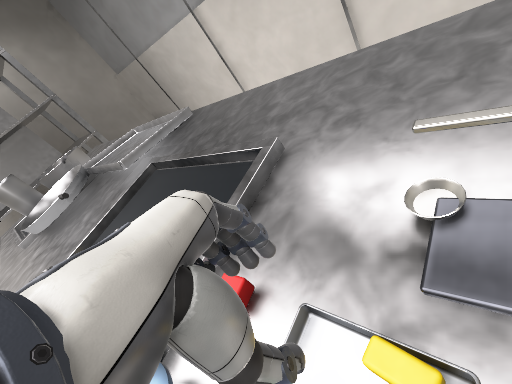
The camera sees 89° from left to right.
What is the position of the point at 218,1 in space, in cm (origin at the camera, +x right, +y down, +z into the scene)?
(-37.9, -192.4, 264.1)

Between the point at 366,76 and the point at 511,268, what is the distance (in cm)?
49.6

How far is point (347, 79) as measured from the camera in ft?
2.092

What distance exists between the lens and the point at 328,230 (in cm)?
37.8

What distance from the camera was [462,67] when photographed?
1.462 feet

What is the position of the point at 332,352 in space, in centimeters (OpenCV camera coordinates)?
(7.9, 16.6, 27.1)

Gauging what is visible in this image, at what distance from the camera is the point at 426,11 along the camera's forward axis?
1.957 meters

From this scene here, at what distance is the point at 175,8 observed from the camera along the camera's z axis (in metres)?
2.996

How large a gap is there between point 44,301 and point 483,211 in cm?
35.5

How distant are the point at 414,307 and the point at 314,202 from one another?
0.671 feet

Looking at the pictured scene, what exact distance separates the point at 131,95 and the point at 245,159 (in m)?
5.055

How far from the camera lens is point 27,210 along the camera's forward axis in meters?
1.720

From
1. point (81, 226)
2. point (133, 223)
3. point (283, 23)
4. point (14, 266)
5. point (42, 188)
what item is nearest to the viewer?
point (133, 223)

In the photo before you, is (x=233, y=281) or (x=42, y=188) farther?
(x=42, y=188)

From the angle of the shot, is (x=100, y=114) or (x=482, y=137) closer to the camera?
(x=482, y=137)

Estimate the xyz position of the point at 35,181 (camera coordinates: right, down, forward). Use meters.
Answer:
(-2.498, -0.119, 2.964)

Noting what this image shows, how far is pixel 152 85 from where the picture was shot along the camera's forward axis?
14.070 ft

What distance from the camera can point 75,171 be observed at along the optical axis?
4.761 feet

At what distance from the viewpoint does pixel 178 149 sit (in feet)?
3.300

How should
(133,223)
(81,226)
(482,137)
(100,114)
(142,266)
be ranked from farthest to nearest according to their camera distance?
(100,114) > (81,226) > (482,137) > (133,223) > (142,266)

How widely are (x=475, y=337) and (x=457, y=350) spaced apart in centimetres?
1.9

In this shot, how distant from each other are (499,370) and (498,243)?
4.23 inches

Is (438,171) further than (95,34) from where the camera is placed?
No
